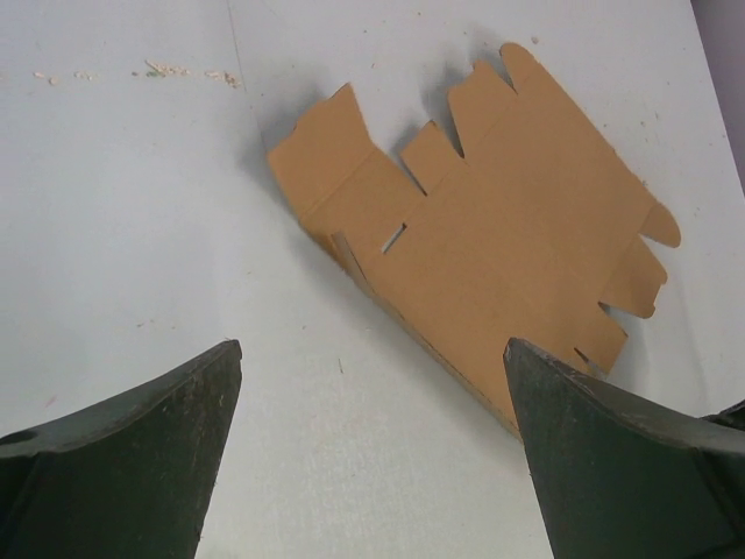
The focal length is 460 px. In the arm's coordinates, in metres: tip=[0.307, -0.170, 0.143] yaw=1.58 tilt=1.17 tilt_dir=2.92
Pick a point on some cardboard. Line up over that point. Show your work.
Cardboard: pixel (518, 230)
Spot straight below the gripper: (264, 360)
Gap right in the picture: about 0.210 m
Gap up in the picture: about 0.115 m
Picture right, in the arm's axes = (cos(yaw), sin(yaw)) = (cos(1.58), sin(1.58)) = (-0.009, 1.000)
Picture up, in the arm's axes = (-sin(yaw), cos(yaw)) = (-1.000, -0.009)
Move = gap right * picture right + gap up * picture up = 0.210 * (-0.009, 1.000) + 0.115 * (-1.000, -0.009) = (-0.117, 0.209) m
New position = tip + move = (0.307, -0.170) + (-0.117, 0.209) = (0.190, 0.039) m
Length of the move = sqrt((-0.117)^2 + 0.209^2) = 0.240 m
Lined up before the move (within 0.02 m)? 0.240 >= 0.02, so no
